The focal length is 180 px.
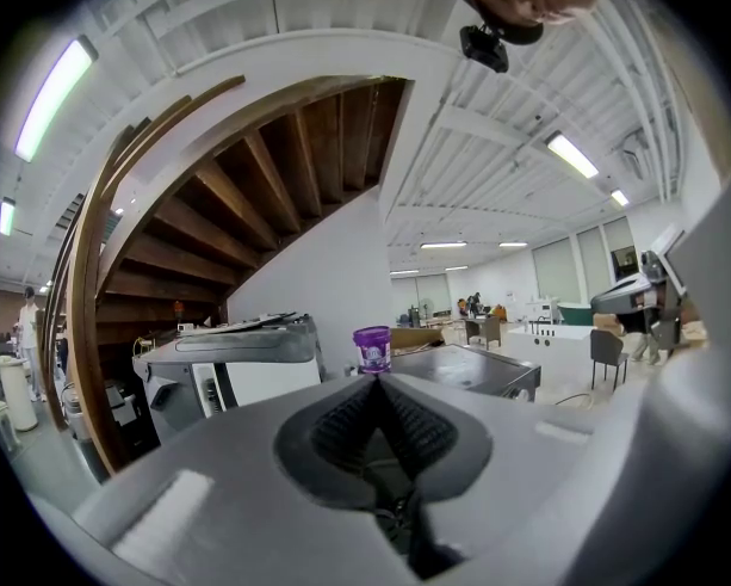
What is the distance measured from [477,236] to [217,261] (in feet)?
16.375

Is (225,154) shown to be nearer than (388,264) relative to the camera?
Yes

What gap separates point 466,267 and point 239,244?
6031mm

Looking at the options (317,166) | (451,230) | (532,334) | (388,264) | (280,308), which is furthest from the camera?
(451,230)

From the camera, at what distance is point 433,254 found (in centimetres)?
474.2

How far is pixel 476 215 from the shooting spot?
9.086ft

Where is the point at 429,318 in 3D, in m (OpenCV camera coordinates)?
(2.013, 0.795, 5.406)

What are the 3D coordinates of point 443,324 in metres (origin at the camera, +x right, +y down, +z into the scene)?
(2.403, 0.979, 5.276)

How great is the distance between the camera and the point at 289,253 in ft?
5.519

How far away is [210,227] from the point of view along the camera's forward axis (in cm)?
90.1

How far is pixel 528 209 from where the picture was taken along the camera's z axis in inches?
98.84

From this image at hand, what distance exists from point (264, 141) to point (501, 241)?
5.308m

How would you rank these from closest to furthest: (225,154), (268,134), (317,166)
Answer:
(225,154) → (268,134) → (317,166)

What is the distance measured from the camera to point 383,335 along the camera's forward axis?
0.730 metres

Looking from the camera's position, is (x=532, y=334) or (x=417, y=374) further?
(x=532, y=334)

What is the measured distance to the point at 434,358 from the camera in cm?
77.3

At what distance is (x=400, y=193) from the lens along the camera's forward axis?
1.860m

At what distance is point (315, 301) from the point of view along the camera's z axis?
171.3cm

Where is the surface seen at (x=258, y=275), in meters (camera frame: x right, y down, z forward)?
(-1.061, -0.171, 1.623)

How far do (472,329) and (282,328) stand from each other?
4617mm

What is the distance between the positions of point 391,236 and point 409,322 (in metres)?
2.829

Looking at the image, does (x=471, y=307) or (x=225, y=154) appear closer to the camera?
(x=225, y=154)
